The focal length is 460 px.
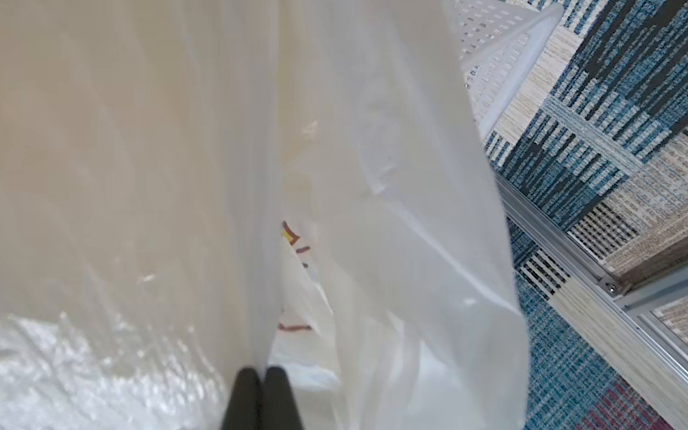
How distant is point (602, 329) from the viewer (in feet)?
2.867

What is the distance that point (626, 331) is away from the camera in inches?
34.41

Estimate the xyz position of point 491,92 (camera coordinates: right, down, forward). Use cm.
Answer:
(16.5, -13.6, 55.5)

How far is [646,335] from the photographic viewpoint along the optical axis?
86.1 centimetres

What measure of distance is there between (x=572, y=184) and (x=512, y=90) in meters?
0.328

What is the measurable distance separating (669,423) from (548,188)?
34.8cm

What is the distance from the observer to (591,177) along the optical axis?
77.4 centimetres

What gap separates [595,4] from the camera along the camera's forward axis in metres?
0.581

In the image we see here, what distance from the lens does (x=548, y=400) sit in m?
0.831

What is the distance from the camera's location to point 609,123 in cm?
68.5

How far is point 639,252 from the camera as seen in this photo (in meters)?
0.800

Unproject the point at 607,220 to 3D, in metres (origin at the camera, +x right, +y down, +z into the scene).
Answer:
(0.397, -0.002, 0.805)

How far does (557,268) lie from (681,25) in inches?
18.21

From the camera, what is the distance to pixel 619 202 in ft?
2.511

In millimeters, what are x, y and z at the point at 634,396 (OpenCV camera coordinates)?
(426, 244, 839)
